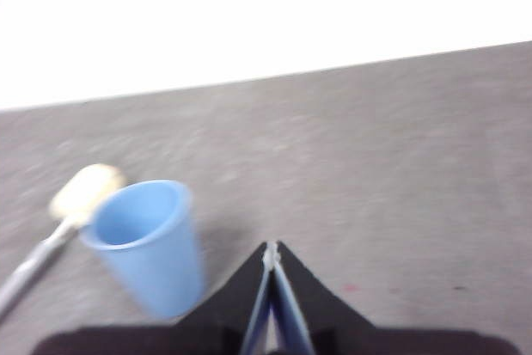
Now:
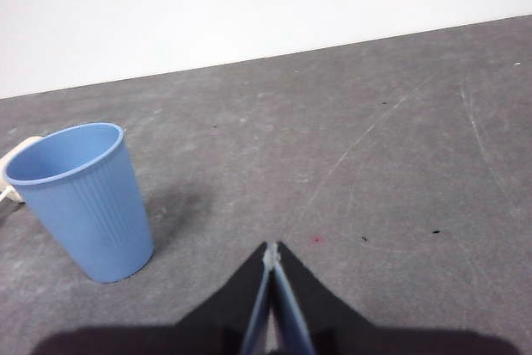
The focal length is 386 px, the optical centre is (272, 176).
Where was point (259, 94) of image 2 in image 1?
[293, 118]
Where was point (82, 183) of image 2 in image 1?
[153, 247]
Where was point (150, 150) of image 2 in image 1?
[194, 177]
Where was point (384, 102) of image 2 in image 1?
[416, 137]
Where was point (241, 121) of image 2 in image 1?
[278, 149]
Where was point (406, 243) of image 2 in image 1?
[433, 300]
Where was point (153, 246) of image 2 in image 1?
[203, 282]
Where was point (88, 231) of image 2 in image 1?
[156, 283]
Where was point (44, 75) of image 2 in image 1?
[89, 85]
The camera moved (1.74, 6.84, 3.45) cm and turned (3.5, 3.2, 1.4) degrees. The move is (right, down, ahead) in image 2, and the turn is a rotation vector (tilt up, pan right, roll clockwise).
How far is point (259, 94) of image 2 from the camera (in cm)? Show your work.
In image 1: (293, 118)
Lens distortion: small
With the camera's turn undone = (293, 118) rotated by (-3.5, -3.2, -1.4) degrees = (270, 142)
Disparity in y = 142 − 94 = 48 px
Pixels from centre = 142 − 176 = -34 px
Depth = (focal length × move down − pixels from centre × move ahead) ÷ disparity = (386 × 6.84 − (-34) × 3.45) ÷ 48 = (2640.24 − (-117.3)) ÷ 48 = 2757.54 ÷ 48 = 57.4 cm
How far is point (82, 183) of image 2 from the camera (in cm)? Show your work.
In image 1: (153, 247)
Lens distortion: small
With the camera's turn undone = (153, 247) rotated by (-3.5, -3.2, -1.4) degrees = (129, 277)
Disparity in y = 277 − 183 = 94 px
Pixels from centre = 277 − 176 = 101 px
Depth = (focal length × move down − pixels from centre × move ahead) ÷ disparity = (386 × 6.84 − 101 × 3.45) ÷ 94 = (2640.24 − 348.45) ÷ 94 = 2291.79 ÷ 94 = 24.4 cm
